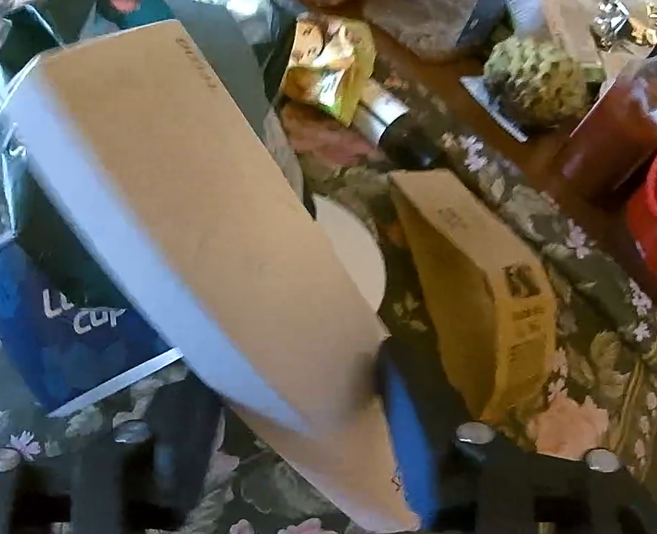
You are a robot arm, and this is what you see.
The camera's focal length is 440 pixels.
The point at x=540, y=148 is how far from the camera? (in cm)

31.8 centimetres.

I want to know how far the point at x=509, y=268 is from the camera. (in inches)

7.5 inches.

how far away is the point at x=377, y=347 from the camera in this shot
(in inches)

4.5 inches.

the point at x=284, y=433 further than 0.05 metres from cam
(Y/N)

Y.

